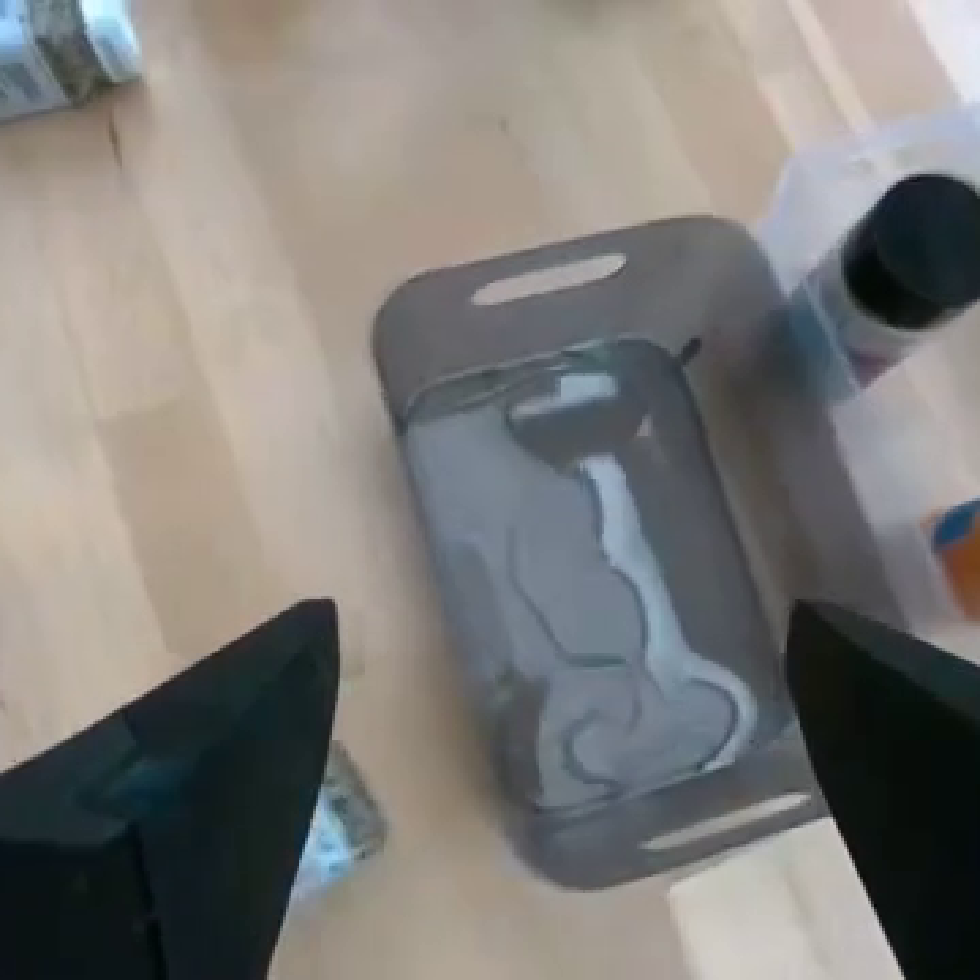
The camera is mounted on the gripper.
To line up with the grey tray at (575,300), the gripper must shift right.
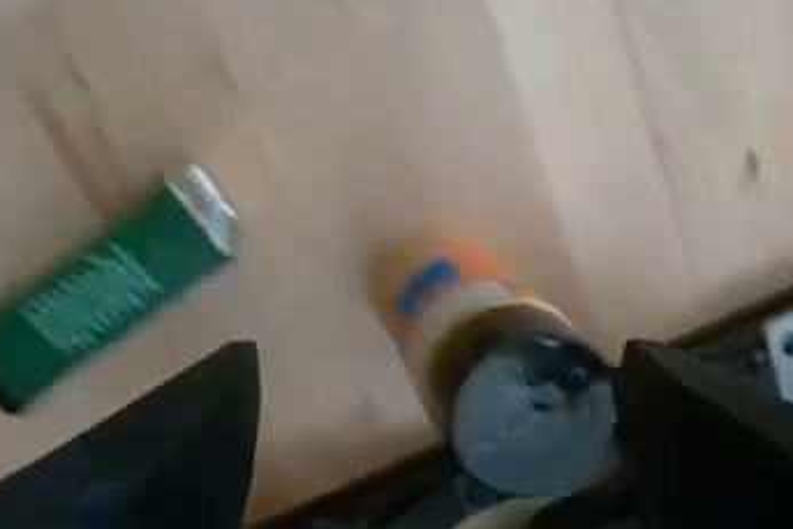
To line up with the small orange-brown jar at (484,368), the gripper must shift right.
